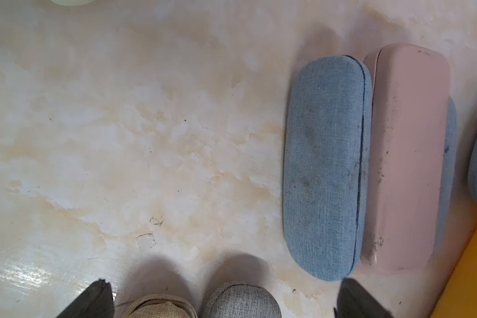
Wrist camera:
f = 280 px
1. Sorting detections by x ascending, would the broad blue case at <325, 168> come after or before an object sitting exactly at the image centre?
After
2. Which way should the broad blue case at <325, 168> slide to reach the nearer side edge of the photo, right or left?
Right
